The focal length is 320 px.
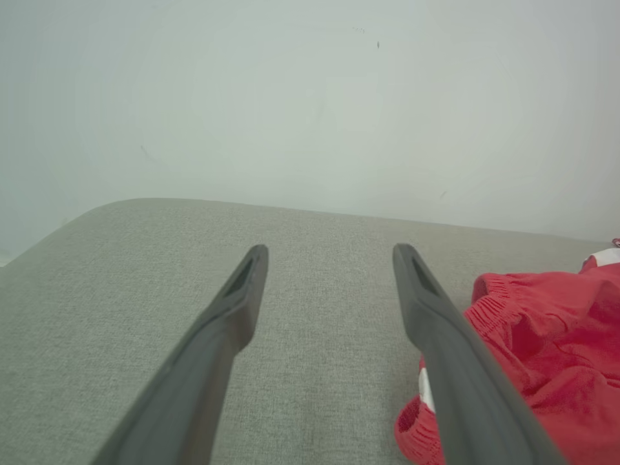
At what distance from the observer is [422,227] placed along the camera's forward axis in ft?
1.502

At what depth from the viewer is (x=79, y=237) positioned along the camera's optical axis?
378 millimetres

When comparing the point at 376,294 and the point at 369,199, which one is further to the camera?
the point at 369,199

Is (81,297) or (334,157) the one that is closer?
(81,297)

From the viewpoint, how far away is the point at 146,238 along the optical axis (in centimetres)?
37.5

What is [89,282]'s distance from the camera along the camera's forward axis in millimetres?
300

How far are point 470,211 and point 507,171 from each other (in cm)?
10.6

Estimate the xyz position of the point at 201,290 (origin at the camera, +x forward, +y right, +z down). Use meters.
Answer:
(0.294, -0.100, 0.054)

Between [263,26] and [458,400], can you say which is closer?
[458,400]

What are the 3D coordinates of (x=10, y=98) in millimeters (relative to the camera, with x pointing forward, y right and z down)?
(582, -550, -247)

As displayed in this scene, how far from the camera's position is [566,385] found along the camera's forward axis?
18.2 cm

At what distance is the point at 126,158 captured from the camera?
24.67 inches

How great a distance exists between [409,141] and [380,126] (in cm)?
6.5

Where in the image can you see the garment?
(591,361)

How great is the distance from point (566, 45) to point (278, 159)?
1.821 ft

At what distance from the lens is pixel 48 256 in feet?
1.121

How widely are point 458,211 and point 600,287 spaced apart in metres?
0.458

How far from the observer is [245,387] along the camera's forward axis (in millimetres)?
214
